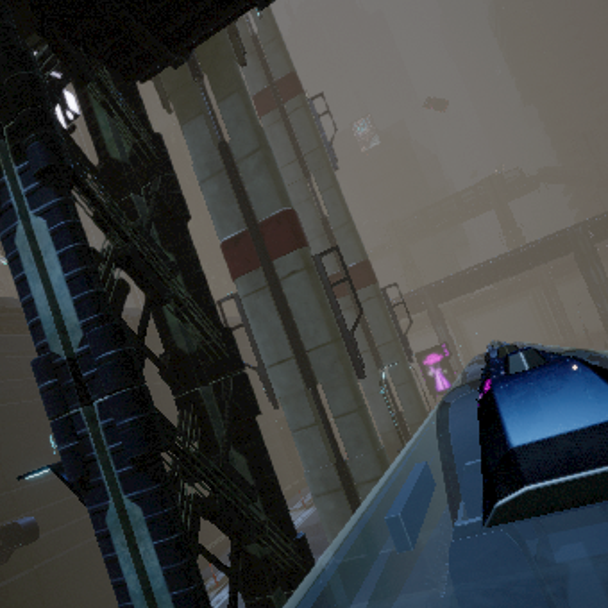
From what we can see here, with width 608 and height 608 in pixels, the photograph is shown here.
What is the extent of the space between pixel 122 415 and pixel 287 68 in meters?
24.5

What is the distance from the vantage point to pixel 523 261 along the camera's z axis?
56319mm

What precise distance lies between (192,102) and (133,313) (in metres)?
18.5

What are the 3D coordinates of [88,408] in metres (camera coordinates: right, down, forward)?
(-2.19, 1.06, 5.45)

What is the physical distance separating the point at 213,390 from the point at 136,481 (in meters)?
2.70

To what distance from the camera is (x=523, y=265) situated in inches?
2236

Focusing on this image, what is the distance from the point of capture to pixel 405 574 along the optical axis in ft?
45.2

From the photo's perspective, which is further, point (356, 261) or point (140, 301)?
point (140, 301)

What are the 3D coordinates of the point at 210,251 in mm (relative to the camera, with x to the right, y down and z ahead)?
(-12889, -6716, 76189)

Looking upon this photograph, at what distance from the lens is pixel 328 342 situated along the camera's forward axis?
14.7 metres

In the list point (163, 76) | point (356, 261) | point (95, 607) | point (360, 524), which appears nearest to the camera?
point (360, 524)

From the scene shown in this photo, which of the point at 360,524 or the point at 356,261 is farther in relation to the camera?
the point at 356,261

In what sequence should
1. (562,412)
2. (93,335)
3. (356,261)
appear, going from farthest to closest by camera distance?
(356,261)
(93,335)
(562,412)

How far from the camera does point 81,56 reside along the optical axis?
7.33 metres

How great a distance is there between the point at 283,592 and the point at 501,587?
463 cm

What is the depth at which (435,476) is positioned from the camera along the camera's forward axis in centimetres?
2386

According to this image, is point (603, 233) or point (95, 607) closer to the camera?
point (95, 607)

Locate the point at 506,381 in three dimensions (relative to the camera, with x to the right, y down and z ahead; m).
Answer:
(0.91, 0.37, 2.75)

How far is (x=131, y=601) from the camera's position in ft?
16.7

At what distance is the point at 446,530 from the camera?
14.5 metres

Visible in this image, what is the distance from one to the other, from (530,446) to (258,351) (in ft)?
45.8

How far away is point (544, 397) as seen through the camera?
7.14 ft

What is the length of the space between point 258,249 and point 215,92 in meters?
4.52
